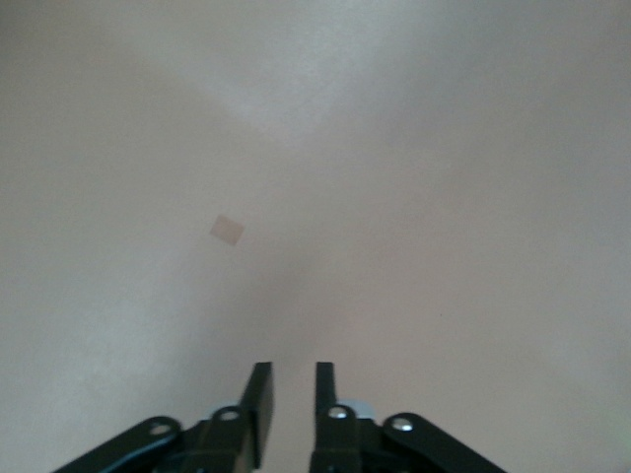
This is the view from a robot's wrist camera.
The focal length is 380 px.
[request] So how far away from us is the surface at (262,179) in this picture in inches? Tell me briefly.
[reply] About 15.4 inches from the camera.
[request] What's the distance from my viewpoint to the surface at (592,283) in inches? Answer in a sentence.
[reply] I'd say 18.0 inches.
[request] Tell me whether the surface at (67,350) is closer to the camera than the surface at (32,38). Write 1 for yes and 0 for no.
[reply] 0
[request] The surface at (576,280) — depth in inches? Answer in a sentence.
[reply] That's 17.9 inches.
[request] What distance separates the surface at (41,210) from the camera in inches? Tell me briefly.
[reply] Around 14.7 inches.
